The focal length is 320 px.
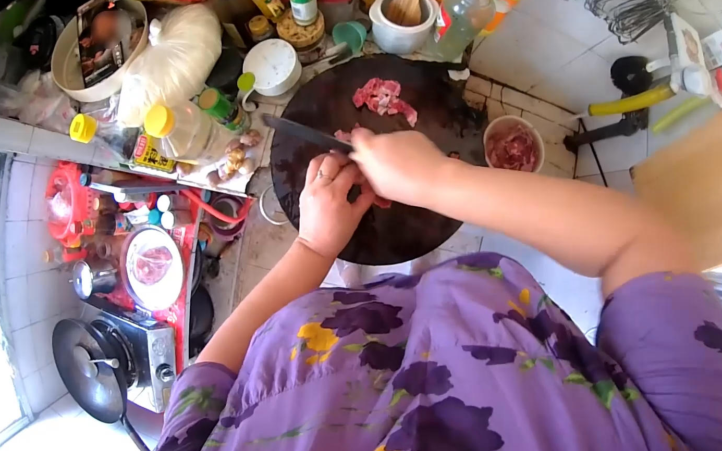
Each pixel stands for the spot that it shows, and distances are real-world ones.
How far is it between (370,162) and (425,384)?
0.24 m

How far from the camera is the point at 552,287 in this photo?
844mm

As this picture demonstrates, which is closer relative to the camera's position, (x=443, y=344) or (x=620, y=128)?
(x=443, y=344)

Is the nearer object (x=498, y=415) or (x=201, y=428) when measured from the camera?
(x=498, y=415)

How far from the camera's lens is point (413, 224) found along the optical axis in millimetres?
459

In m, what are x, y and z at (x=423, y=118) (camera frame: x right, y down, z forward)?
(0.193, -0.341, 0.963)

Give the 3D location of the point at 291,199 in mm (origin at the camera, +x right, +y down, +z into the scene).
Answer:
(-99, -38, 451)

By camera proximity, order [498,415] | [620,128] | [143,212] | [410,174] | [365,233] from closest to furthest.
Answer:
[498,415]
[410,174]
[365,233]
[620,128]
[143,212]

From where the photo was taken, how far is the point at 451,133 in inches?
37.56

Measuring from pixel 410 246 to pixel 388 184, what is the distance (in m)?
0.14

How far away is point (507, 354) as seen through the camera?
6.81 inches

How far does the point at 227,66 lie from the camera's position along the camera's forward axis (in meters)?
0.39

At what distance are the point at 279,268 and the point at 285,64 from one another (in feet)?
0.90

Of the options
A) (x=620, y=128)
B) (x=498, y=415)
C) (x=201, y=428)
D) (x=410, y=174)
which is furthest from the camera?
(x=620, y=128)

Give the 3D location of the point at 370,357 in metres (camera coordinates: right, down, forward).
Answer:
(0.006, 0.094, 0.216)

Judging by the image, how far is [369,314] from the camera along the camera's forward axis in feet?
0.86

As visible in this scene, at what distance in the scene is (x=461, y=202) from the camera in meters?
0.31

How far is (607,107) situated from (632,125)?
0.863 feet

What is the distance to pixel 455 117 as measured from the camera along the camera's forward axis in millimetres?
896

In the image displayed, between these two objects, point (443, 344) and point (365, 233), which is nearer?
point (443, 344)

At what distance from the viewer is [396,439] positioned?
15.1 centimetres

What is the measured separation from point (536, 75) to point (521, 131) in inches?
6.33

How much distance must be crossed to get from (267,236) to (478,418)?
4.194 ft
